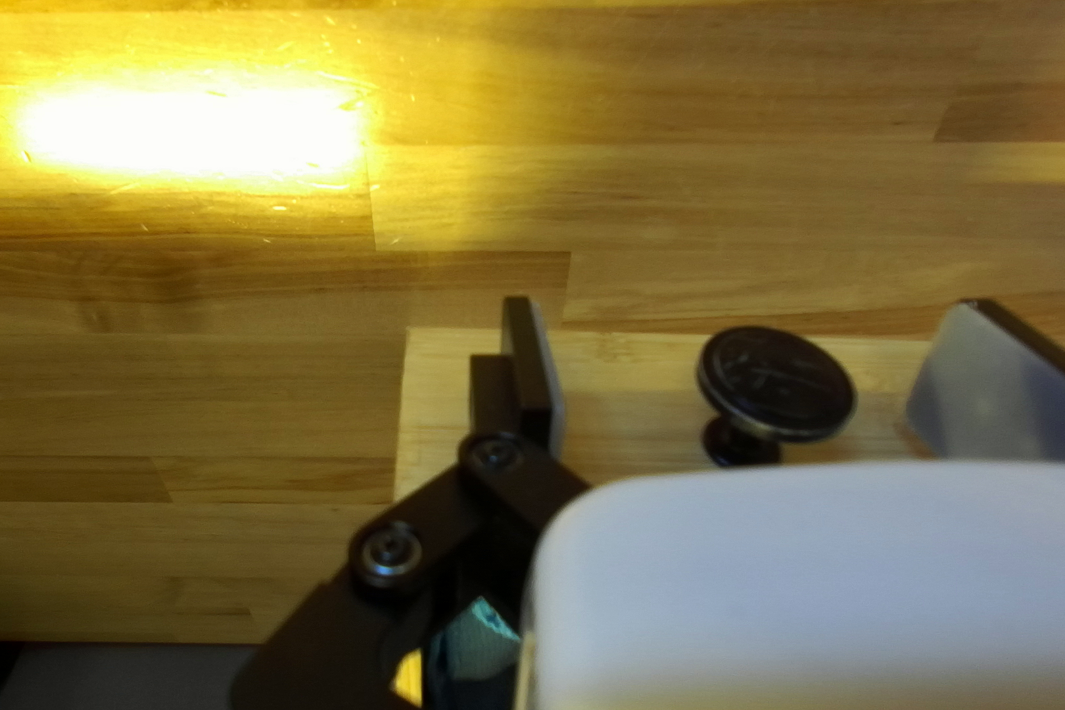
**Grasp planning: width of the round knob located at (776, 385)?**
Something like 2.9 centimeters.

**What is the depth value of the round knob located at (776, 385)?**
The round knob located at (776, 385) sits about 13.9 centimeters away.

